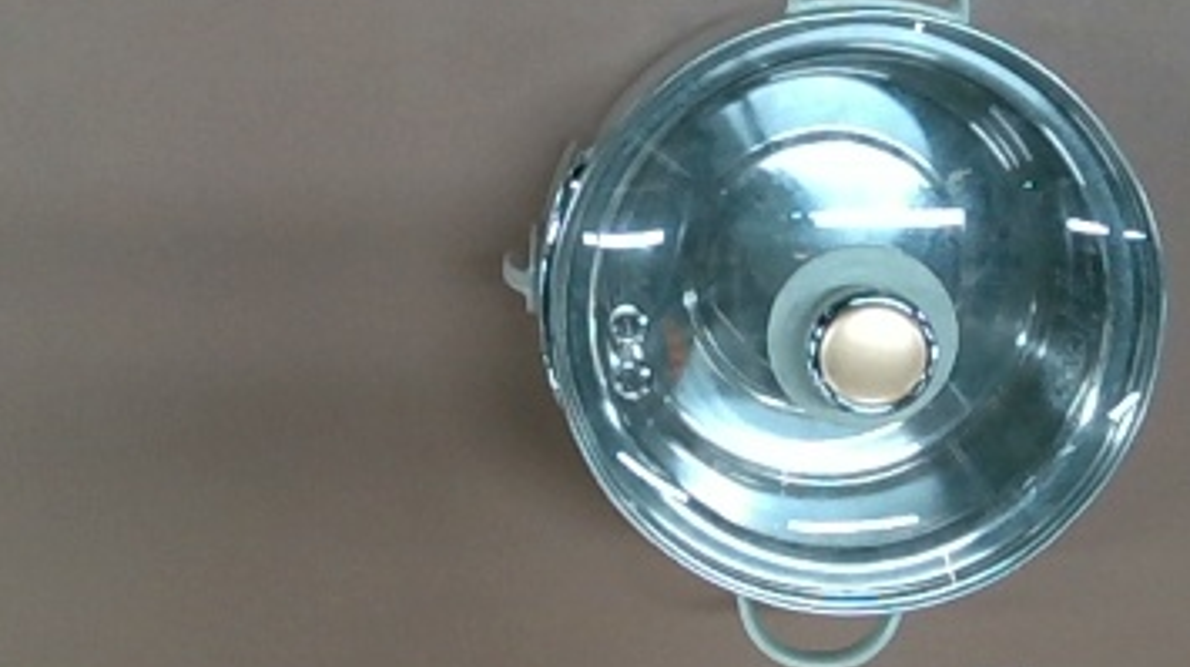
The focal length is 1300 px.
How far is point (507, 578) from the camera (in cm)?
64.9
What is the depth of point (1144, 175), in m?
0.617
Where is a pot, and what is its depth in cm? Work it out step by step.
Location: (839, 279)
Edge pixels: (611, 499), (1092, 114)
Size in the image = √((1092 - 611)² + (499 - 114)²) = 616 px
Actual size ≈ 23.9 cm
Depth = focal length × actual size / size in the image = 1300 × 23.9 / 616 = 50.4 cm
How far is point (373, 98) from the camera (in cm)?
61.9
